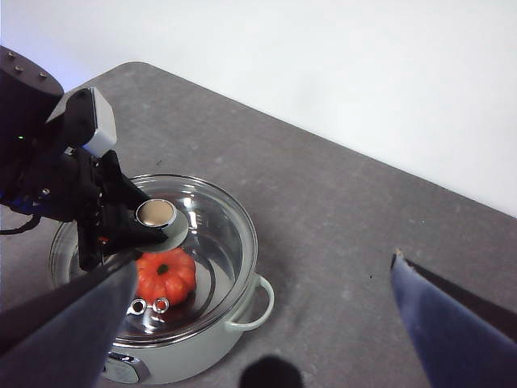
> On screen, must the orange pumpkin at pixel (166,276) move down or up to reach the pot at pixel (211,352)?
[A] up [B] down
B
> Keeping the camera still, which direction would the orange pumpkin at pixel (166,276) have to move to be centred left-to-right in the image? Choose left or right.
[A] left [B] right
B
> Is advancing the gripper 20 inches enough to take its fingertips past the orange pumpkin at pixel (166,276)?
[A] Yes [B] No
A
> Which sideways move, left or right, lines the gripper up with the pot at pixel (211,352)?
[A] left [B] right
A
